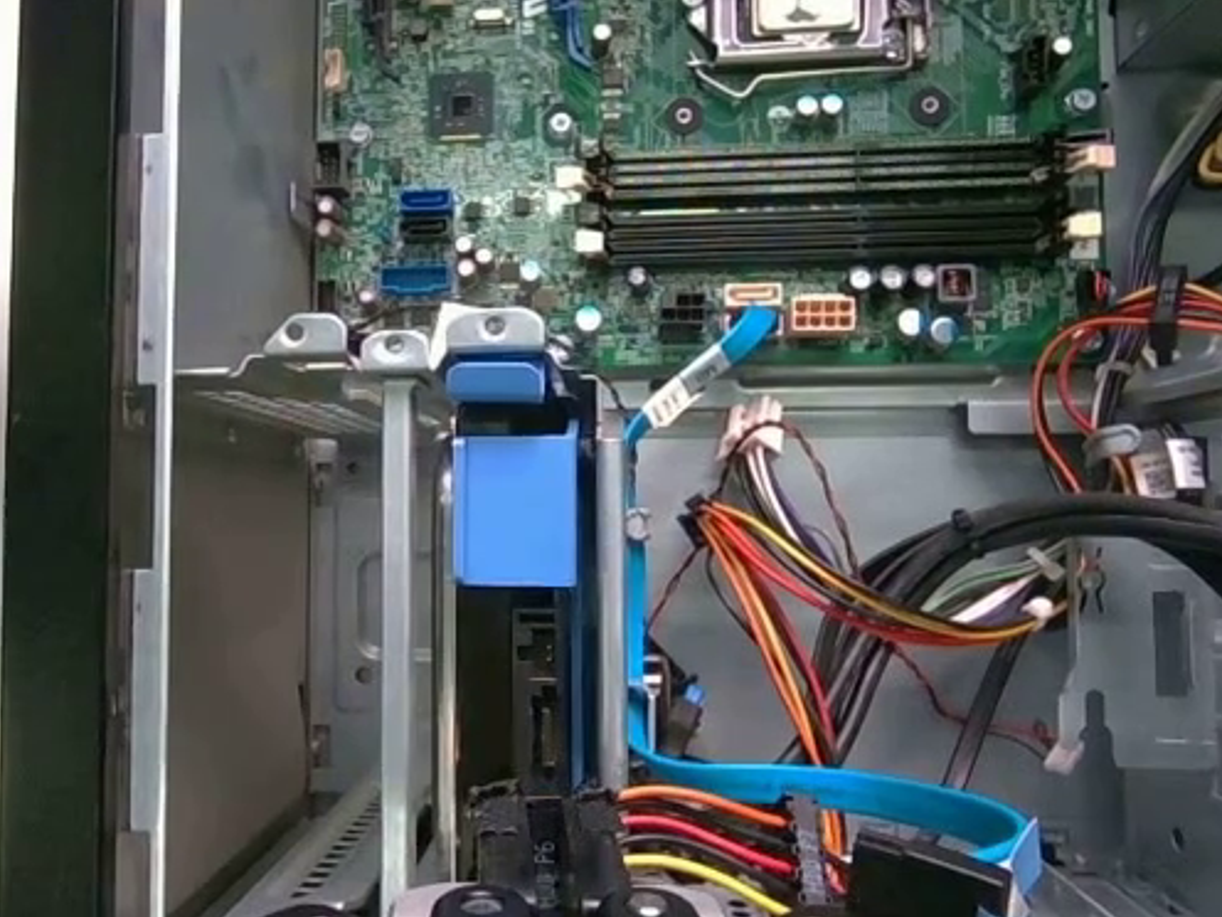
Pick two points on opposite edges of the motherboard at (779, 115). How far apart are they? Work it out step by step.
True size: about 24.7 cm
Edge pixels: (319, 115), (1100, 115)
Size in the image = 1100 - 319 = 781 px
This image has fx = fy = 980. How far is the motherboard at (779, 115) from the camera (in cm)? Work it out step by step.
Distance = focal length * true size / size in the image = 980 * 24.7 / 781 = 31.0 cm
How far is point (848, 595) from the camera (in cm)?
23.9
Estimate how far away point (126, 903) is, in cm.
16.4
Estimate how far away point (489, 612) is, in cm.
17.4
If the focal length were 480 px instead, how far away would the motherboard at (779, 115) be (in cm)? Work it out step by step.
Distance = focal length * true size / size in the image = 480 * 24.7 / 781 = 15.2 cm
